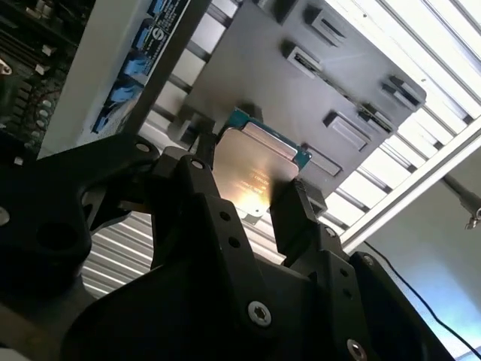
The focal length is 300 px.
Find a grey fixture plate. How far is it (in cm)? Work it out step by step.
Position in the image: (249, 68)
Edges: (226, 31), (376, 147)
Span in pixels = √((376 − 226)² + (147 − 31)²) = 190 px
Actual span ≈ 21.5 cm
Distance from the camera = focal length × actual span / span in pixels = 300 × 21.5 / 190 = 33.9 cm
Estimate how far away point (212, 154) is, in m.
0.131
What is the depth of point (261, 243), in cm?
44.7
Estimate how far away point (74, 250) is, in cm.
6.1
